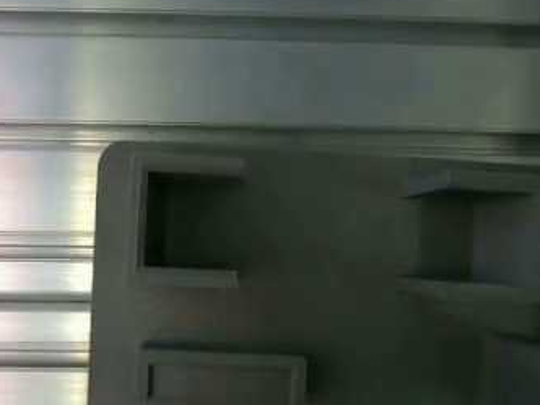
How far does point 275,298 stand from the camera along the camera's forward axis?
0.227m

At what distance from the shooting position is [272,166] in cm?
23.0

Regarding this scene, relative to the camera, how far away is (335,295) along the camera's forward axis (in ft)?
0.756

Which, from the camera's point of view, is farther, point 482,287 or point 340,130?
point 340,130

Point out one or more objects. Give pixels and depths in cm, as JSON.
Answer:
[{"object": "tray", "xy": [363, 329], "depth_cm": 23.1}]

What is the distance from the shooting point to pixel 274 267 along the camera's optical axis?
22.8 cm

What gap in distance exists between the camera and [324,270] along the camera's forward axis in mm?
230

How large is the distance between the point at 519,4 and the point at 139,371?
0.190 meters

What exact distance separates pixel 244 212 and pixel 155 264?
39 mm

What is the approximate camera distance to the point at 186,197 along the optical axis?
0.225 m

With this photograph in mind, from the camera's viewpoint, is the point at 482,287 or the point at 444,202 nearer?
the point at 482,287

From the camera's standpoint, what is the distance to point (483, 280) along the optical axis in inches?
8.98

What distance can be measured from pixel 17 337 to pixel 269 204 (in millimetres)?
103

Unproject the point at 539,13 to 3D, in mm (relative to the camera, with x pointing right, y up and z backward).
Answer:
(97, 68, -254)

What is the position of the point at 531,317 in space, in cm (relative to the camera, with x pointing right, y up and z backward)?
(9.4, -4.2, -24.1)

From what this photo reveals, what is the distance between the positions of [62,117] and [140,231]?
6.7cm

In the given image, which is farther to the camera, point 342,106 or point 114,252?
point 342,106

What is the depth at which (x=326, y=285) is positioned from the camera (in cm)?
23.0
